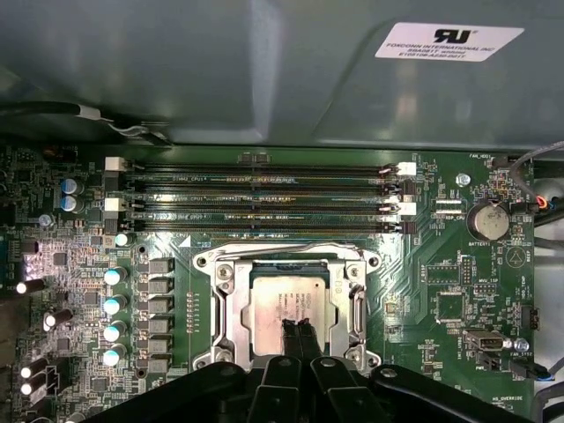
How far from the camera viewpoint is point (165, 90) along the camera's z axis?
0.129 metres

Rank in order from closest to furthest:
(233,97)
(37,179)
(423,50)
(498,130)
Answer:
(423,50) < (233,97) < (498,130) < (37,179)

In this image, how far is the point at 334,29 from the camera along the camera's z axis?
0.081m

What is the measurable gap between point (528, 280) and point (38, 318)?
27.6cm

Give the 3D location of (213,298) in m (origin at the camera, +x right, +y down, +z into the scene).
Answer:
(-0.035, 0.043, 0.186)

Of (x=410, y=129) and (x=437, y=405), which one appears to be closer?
(x=437, y=405)

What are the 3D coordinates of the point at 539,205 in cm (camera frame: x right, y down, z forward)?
(13.8, -0.7, 18.4)

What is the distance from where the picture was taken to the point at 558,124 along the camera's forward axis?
15.3 cm

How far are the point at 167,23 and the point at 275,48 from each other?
2.7 centimetres

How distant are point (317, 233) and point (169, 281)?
0.276ft

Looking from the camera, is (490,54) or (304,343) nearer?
(490,54)

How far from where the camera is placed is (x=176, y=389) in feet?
0.319

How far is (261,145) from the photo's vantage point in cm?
19.4

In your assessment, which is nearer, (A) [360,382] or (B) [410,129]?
(A) [360,382]

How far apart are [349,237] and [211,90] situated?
10.9 centimetres

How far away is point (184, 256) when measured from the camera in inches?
7.50

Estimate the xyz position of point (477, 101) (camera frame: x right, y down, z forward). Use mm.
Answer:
(72, -43, 127)

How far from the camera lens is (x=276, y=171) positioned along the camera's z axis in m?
0.193

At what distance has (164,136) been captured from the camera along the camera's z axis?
187 mm

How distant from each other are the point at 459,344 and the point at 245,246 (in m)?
0.135

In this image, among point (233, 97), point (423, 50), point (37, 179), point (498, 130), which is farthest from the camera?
point (37, 179)

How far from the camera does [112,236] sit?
18.5 centimetres

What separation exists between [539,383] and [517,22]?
0.698 feet
